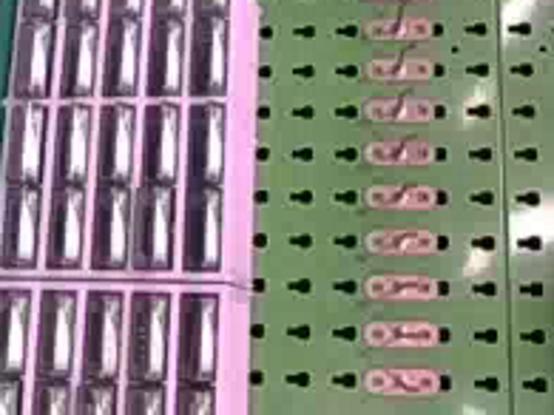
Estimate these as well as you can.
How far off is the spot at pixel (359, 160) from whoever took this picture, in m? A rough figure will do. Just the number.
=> 0.69
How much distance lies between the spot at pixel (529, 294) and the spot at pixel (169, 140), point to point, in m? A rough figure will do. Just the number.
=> 0.42
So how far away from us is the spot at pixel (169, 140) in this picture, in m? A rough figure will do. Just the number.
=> 0.55
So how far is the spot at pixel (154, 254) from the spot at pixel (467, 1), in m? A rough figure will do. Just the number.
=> 0.47
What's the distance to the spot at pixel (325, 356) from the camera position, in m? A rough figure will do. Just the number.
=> 0.66
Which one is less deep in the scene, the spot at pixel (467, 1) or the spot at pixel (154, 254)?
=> spot at pixel (154, 254)
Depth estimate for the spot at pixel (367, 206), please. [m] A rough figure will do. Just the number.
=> 0.68
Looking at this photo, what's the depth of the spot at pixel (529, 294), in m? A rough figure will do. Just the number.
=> 0.67
